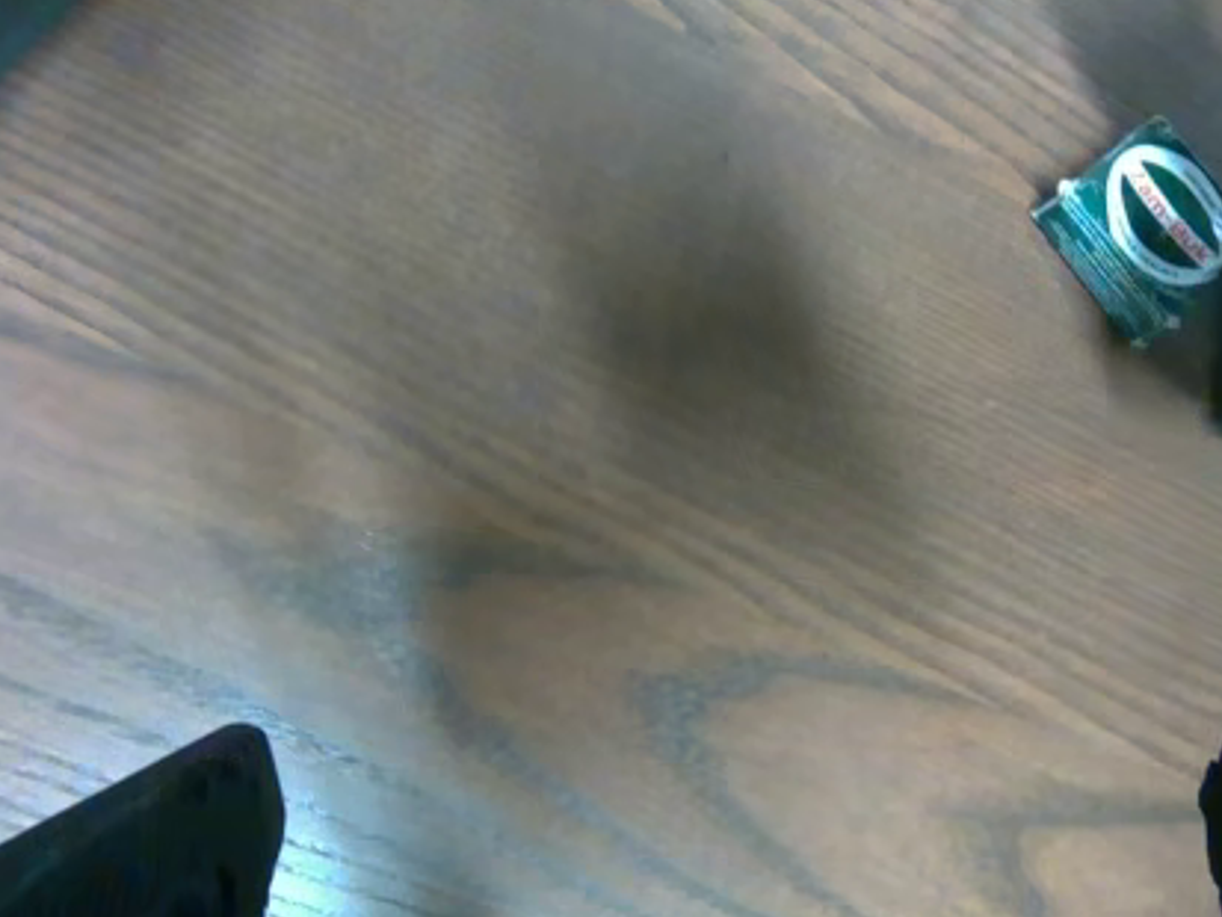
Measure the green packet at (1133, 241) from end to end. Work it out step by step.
Actual size ≈ 6.1 cm
Opposite edges: (1080, 282), (1215, 181)
Apparent size = √((1215 - 1080)² + (282 - 181)²) = 169 px
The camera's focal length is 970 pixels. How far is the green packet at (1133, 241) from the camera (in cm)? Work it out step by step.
Depth = focal length · actual size / apparent size = 970 · 6.1 / 169 = 35.0 cm
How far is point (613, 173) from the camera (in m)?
0.311
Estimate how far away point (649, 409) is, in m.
0.296
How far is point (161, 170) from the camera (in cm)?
27.1
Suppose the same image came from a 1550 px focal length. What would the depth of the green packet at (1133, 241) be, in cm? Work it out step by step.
Depth = focal length · actual size / apparent size = 1550 · 6.1 / 169 = 55.9 cm
